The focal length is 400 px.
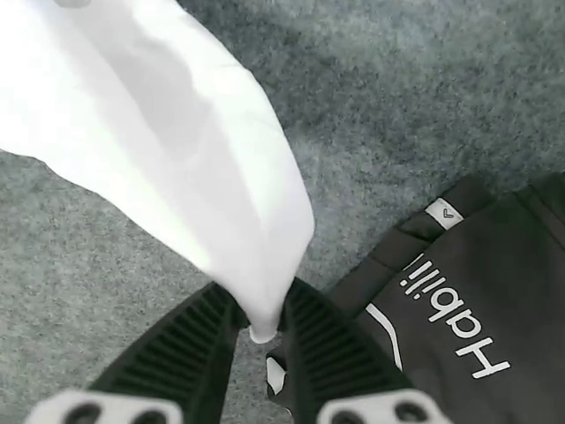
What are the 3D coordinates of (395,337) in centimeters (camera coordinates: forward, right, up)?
(19.3, 5.5, -6.2)

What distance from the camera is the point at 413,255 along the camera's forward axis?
0.629ft

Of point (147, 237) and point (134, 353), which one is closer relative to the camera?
point (134, 353)

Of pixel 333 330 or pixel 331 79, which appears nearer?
pixel 333 330

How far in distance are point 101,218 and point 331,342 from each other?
15.3cm

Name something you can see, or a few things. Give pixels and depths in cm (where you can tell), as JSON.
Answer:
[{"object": "white shirt", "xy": [176, 149]}, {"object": "black shirt", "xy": [477, 291], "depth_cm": 18.8}]

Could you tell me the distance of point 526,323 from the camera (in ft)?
0.609

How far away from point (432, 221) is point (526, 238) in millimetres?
40

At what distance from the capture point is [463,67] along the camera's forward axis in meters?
0.184

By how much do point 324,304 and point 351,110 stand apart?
109 mm

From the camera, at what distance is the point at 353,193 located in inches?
8.02

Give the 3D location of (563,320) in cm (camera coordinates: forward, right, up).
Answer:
(18.1, 12.9, -5.0)

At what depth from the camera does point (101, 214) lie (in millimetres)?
205

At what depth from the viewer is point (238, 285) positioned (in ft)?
0.407

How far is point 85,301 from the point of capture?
222 millimetres

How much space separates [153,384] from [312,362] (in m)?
0.034

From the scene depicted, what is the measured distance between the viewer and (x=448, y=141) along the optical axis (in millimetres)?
195

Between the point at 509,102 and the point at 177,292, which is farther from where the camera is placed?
the point at 177,292
